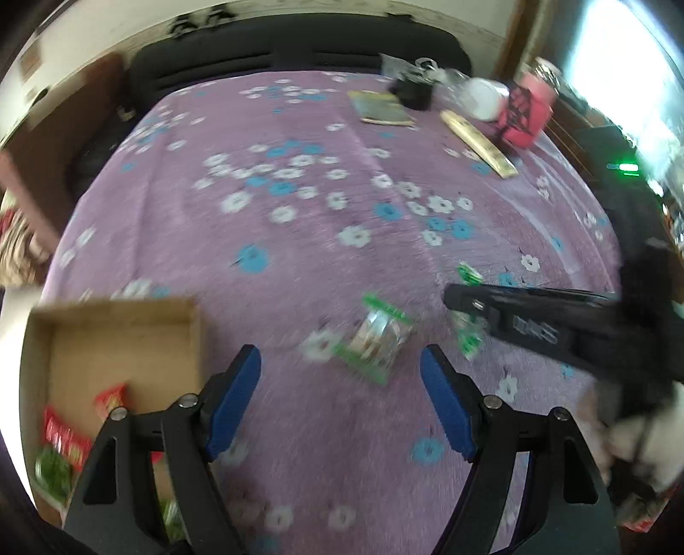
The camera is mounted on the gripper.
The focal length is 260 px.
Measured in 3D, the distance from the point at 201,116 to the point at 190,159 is 13.0 cm.
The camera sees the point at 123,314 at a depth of 14.0 cm.
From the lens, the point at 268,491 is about 12.1 cm away.
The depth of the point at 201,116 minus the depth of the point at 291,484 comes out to 18.5 cm.
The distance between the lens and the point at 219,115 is 31.1 cm.
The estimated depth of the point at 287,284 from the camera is 19.0 cm.
